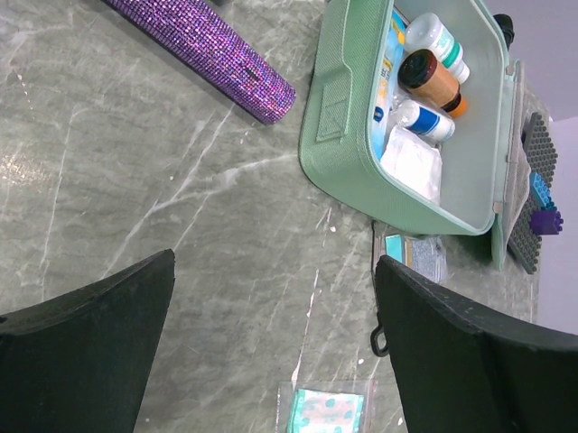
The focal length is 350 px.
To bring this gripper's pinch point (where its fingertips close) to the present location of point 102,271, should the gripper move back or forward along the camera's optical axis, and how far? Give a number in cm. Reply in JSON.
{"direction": "forward", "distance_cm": 7.2}

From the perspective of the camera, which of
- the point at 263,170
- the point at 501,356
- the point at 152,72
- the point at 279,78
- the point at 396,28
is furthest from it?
the point at 396,28

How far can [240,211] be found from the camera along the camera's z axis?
0.285m

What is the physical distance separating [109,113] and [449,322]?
0.231 m

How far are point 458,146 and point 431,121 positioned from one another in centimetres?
6.9

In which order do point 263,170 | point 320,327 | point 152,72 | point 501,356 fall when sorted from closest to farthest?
1. point 501,356
2. point 152,72
3. point 263,170
4. point 320,327

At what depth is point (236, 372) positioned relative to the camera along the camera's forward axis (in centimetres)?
27.7

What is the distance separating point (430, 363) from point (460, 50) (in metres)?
0.440

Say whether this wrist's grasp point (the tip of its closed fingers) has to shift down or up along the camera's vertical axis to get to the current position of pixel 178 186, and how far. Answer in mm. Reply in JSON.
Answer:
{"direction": "up", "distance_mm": 41}

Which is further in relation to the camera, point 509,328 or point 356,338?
point 356,338

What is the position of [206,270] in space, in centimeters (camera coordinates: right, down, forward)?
(-6.1, 3.9, 26.5)

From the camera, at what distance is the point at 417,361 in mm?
101

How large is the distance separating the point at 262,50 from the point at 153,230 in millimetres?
180

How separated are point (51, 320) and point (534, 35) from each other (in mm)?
790

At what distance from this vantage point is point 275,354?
300 millimetres

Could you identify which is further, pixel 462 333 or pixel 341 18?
pixel 341 18

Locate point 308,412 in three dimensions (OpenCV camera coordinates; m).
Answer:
(0.018, 0.174, 0.314)

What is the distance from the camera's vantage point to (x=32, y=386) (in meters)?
0.067

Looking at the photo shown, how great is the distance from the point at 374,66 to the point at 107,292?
0.252m

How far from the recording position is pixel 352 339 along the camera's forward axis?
360 mm

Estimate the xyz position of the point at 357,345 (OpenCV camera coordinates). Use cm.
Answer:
(7.2, 13.1, 36.3)

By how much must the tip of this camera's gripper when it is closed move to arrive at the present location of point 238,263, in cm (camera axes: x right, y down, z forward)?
(-3.3, 1.8, 13.3)

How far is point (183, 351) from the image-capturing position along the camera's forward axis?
252mm

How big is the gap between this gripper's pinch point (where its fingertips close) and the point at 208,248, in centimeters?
13.0

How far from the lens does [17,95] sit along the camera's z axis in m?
0.199

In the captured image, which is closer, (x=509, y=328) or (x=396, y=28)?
(x=509, y=328)

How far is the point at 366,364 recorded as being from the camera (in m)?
0.371
